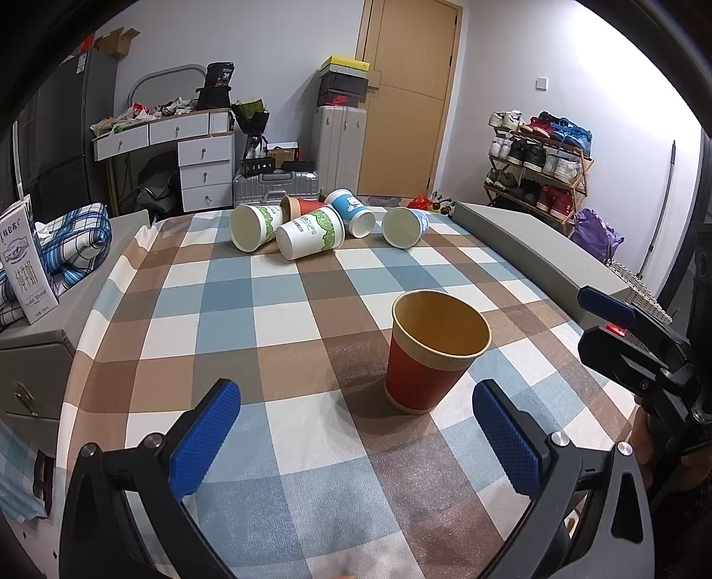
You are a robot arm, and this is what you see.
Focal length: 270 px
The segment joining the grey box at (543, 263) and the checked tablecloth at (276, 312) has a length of 47.0 cm.
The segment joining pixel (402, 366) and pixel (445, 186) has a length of 255.0 cm.
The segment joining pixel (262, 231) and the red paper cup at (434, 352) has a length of 31.2 cm.
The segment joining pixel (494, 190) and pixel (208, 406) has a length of 186.0 cm.
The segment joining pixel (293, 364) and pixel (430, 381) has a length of 12.4 cm.
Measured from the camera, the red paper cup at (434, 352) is 15.5 cm away.
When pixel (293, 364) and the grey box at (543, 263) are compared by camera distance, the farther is the grey box at (543, 263).
